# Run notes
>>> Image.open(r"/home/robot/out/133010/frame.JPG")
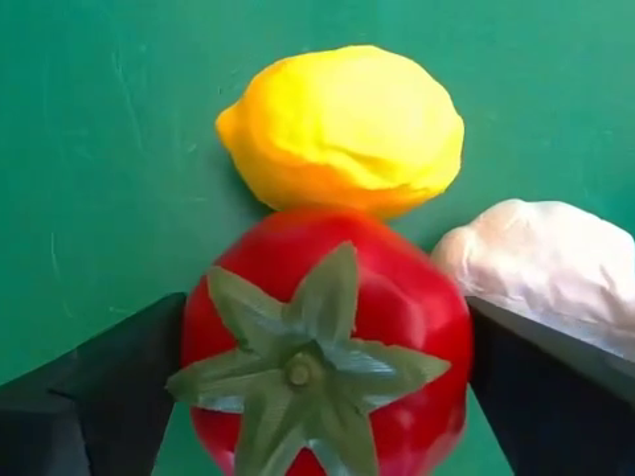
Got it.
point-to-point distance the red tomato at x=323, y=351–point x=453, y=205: 9.9 cm
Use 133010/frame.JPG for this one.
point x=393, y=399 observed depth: 7.3 cm
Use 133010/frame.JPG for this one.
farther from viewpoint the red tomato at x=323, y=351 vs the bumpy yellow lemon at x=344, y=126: the bumpy yellow lemon
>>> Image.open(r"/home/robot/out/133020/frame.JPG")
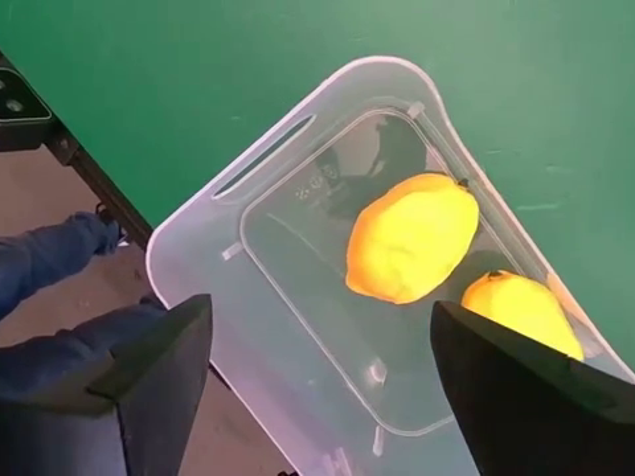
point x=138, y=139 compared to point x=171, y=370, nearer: point x=171, y=370
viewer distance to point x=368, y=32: 22.5 cm
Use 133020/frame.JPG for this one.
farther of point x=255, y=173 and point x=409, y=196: point x=255, y=173
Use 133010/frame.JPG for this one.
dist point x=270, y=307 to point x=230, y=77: 10.2 cm
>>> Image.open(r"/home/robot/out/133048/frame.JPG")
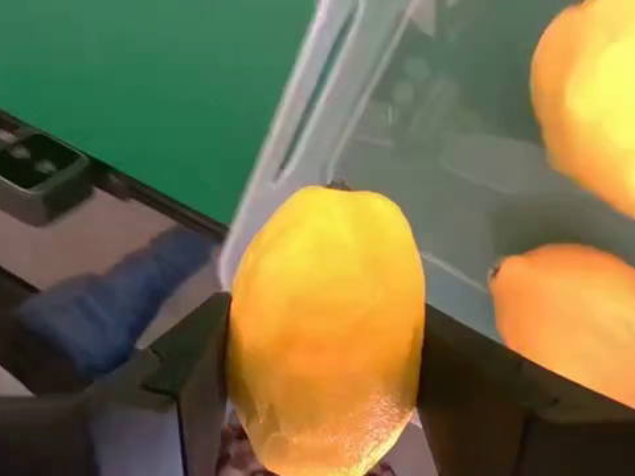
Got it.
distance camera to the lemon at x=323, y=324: 8.5 cm
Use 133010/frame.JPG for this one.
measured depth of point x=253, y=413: 7.4 cm
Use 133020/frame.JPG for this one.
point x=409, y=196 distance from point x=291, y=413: 18.2 cm
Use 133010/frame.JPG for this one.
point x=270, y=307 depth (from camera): 7.9 cm
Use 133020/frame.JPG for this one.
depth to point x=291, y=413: 28.8 cm
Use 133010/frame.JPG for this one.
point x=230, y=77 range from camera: 15.1 cm
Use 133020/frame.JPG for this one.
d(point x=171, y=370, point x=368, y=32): 20.6 cm
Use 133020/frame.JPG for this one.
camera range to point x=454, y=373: 9.6 cm
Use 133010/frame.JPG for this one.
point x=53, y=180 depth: 13.5 cm
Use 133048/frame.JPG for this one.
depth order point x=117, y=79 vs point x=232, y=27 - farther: point x=117, y=79
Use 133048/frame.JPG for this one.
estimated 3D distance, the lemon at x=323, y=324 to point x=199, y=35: 15.8 cm
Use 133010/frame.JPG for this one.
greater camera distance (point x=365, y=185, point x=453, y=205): point x=453, y=205
